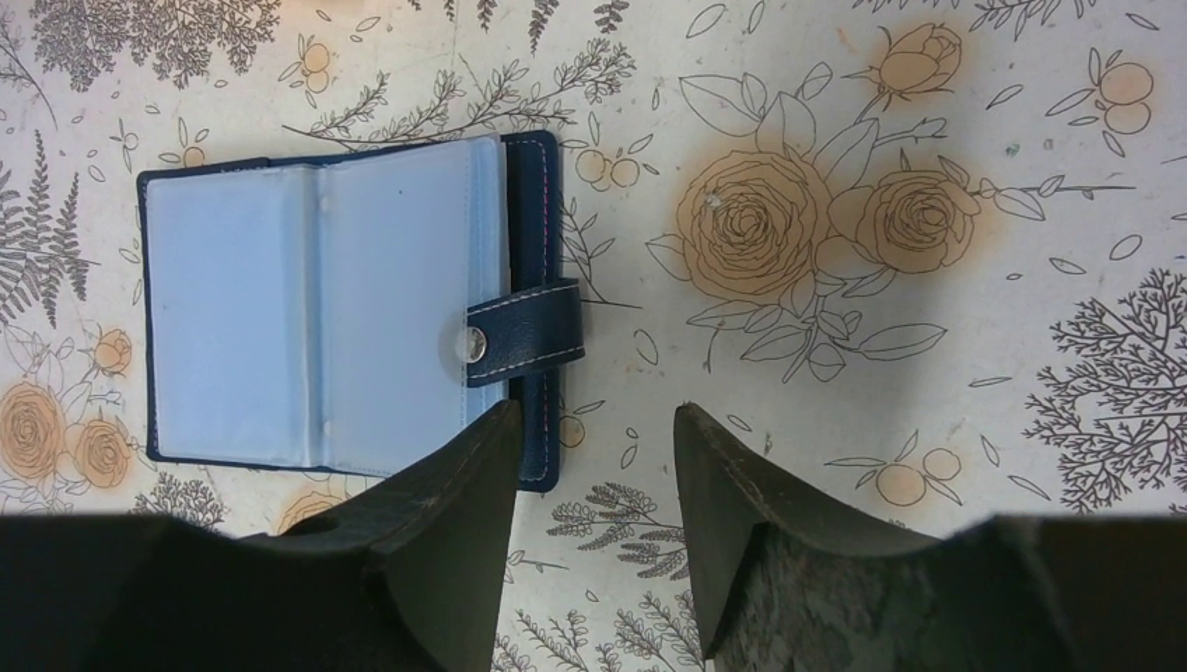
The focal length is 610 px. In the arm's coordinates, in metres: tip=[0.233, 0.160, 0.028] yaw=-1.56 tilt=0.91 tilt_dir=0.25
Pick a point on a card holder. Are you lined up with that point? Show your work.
Card holder: at (525, 321)
Where the gripper would land if lowered vertically: (623, 407)
Offset right in the image ≈ -0.021 m
Offset up in the image ≈ 0.024 m
Image right, in the arm's axes = (cos(yaw), sin(yaw)) = (cos(-1.56), sin(-1.56)) = (0.011, -1.000)
Image up, in the arm's axes = (-sin(yaw), cos(yaw)) = (1.000, 0.011)
Move = offset right * image right + offset up * image up = -0.021 * (0.011, -1.000) + 0.024 * (1.000, 0.011) = (0.024, 0.021) m
Goal = tip + move = (0.233, 0.160) + (0.024, 0.021) = (0.257, 0.181) m
Length of the move = sqrt(0.024^2 + 0.021^2) = 0.032 m
Lined up (within 0.02 m)? 0.032 >= 0.02, so no
